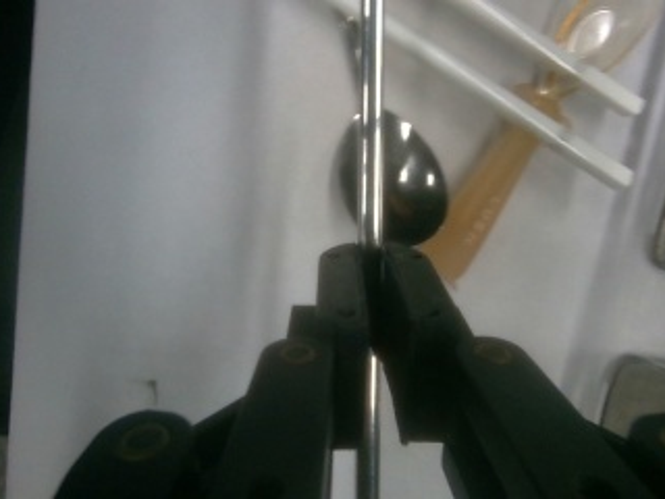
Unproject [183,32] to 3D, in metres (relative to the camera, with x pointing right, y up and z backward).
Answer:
(-0.048, 0.071, -0.146)

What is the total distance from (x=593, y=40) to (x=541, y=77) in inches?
1.12

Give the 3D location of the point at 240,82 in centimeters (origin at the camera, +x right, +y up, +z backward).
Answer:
(-3.1, 5.7, -15.2)

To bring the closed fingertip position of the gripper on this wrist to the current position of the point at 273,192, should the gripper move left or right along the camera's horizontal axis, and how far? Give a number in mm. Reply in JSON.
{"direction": "left", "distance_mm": 29}

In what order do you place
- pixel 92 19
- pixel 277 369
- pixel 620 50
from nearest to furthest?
1. pixel 277 369
2. pixel 92 19
3. pixel 620 50

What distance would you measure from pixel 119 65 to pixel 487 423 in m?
0.148

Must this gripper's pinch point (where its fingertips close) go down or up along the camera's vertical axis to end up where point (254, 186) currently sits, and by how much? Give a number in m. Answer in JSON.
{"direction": "up", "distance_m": 0.029}

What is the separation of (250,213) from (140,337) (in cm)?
5.9

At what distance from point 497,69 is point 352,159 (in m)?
0.066

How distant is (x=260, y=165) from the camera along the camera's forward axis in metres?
0.158

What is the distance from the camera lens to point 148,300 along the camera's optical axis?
0.519 feet

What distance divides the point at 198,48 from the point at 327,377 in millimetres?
127

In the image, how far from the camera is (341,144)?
0.534 ft

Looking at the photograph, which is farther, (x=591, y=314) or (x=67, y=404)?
(x=591, y=314)

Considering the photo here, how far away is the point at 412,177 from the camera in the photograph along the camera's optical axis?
14.9cm

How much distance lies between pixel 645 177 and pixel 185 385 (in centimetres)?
20.5

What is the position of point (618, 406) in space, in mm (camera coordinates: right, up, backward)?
(125, -68, -196)

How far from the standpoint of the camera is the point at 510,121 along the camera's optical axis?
0.549 feet

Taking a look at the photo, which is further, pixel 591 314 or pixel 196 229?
pixel 591 314

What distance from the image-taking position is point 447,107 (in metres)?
0.169

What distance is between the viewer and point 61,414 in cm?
15.8

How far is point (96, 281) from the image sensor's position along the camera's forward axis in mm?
153

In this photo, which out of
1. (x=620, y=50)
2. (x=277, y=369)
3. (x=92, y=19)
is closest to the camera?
(x=277, y=369)

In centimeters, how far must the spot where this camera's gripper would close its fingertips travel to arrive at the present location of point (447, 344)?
4.4

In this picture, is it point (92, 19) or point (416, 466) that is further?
point (416, 466)

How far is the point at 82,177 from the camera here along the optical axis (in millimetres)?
147

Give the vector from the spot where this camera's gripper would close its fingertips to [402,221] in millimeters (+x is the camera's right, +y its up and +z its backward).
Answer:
(15, 16, -36)
